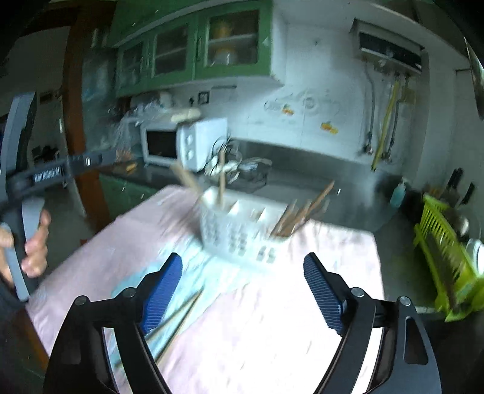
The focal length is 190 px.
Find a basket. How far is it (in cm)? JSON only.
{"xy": [236, 230], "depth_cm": 35.3}
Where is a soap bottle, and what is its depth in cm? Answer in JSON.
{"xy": [399, 193], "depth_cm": 68.5}
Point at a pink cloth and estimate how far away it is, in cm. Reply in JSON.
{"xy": [264, 337], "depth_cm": 26.2}
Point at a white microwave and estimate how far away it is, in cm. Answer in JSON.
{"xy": [165, 142], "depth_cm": 89.9}
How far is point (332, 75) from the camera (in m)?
0.717
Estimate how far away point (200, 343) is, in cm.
24.6
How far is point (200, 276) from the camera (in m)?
0.374
